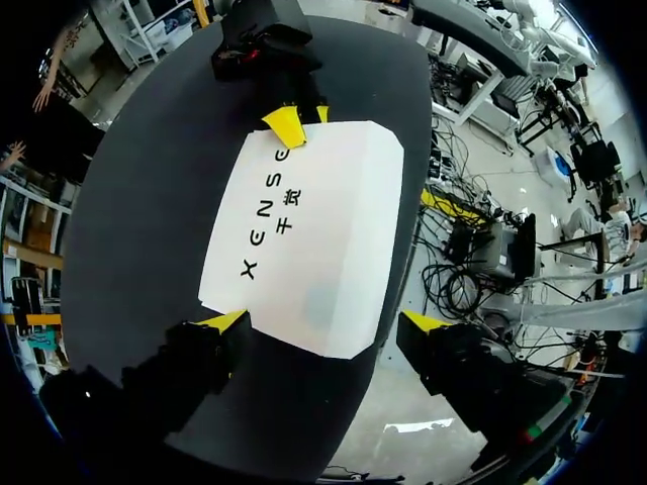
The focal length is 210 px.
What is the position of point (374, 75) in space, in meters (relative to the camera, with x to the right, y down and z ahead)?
(0.087, -0.287, 0.290)

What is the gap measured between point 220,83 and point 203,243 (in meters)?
0.289

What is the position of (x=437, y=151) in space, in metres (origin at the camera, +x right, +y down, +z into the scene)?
(0.689, -0.533, 1.110)

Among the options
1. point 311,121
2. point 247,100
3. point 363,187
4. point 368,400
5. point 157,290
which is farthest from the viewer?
point 368,400

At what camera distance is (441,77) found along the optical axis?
1199 millimetres

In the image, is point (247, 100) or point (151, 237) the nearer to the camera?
point (151, 237)

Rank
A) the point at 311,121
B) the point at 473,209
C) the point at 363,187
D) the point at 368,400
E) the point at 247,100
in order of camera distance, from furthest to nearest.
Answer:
the point at 473,209, the point at 368,400, the point at 247,100, the point at 311,121, the point at 363,187

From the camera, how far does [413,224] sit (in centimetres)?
24.5

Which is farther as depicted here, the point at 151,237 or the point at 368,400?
the point at 368,400

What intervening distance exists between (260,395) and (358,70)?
0.516m

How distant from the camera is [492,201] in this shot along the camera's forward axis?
42.35 inches

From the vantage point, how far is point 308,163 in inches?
6.64

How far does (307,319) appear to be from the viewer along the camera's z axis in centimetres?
13.8

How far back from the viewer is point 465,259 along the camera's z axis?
0.898 m

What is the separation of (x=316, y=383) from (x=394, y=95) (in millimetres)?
430

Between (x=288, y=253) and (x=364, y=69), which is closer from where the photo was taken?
(x=288, y=253)

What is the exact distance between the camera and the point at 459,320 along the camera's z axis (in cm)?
82.7

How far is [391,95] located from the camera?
0.925ft

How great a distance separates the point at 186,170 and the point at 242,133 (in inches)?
3.68

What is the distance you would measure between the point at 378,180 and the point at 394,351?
3.029ft

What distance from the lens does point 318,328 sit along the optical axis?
0.134 meters

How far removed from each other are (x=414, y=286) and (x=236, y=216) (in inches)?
34.84

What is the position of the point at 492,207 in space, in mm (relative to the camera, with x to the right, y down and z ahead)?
(1074, -192, 1052)
